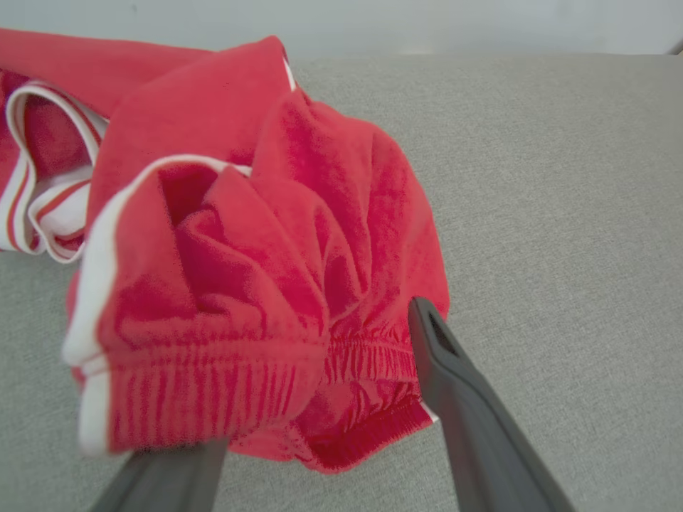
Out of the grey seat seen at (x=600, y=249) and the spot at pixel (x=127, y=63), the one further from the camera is the grey seat seen at (x=600, y=249).
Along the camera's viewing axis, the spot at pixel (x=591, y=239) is 10.6 in out.
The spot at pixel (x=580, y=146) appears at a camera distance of 12.2 in.
